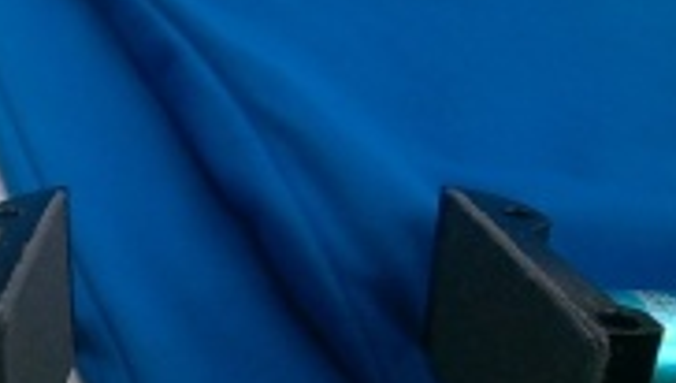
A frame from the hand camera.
pixel (291, 68) distance from viewpoint:
12.8 centimetres.
closer: pixel (16, 277) or pixel (291, 217):
Pixel (16, 277).
pixel (154, 295) depth:
10.9 centimetres.
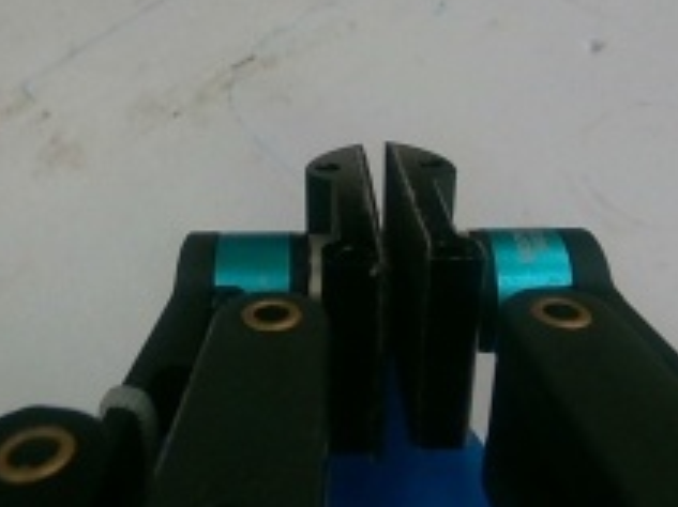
pixel (432, 1) distance from viewpoint:
27.0 centimetres.
closer: pixel (502, 255) or pixel (416, 158):
Pixel (502, 255).
pixel (239, 85) depth:
25.6 centimetres.
